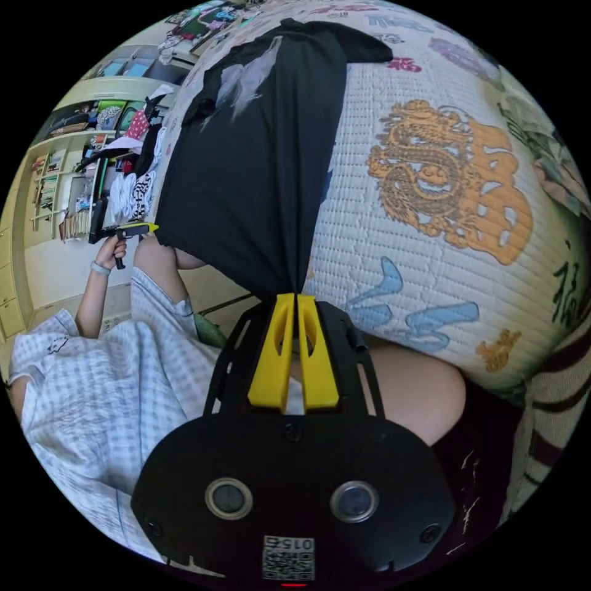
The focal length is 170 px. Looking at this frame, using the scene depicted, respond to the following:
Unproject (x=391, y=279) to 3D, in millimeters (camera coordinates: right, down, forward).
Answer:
(87, -18, 139)

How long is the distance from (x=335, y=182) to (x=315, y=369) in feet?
0.54

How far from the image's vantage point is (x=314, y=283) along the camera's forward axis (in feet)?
0.62

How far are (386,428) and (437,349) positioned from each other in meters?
0.14

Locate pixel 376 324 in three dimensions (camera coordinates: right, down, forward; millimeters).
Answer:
(85, 26, 165)

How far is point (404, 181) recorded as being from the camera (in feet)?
0.36

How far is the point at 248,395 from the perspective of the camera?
0.06 m

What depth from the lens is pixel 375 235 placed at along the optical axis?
0.451 ft

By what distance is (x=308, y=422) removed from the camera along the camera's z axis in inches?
1.85

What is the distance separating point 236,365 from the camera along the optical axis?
0.234 ft

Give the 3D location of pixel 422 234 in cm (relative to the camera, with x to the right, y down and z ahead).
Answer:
(10.7, -5.4, 11.4)

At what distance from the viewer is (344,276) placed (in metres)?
0.16

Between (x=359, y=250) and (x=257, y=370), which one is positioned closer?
(x=257, y=370)

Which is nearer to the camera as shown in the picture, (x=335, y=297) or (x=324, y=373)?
(x=324, y=373)

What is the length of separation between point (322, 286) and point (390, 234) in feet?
0.28

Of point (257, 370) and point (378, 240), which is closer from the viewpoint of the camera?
point (257, 370)

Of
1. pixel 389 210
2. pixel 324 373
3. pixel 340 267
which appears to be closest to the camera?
pixel 324 373

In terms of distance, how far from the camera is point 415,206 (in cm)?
11.2

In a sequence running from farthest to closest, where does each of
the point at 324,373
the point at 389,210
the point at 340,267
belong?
1. the point at 340,267
2. the point at 389,210
3. the point at 324,373

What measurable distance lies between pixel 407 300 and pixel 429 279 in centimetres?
2.7

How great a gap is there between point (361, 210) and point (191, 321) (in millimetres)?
393

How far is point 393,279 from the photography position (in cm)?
13.8

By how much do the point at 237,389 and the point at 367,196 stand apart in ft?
0.56
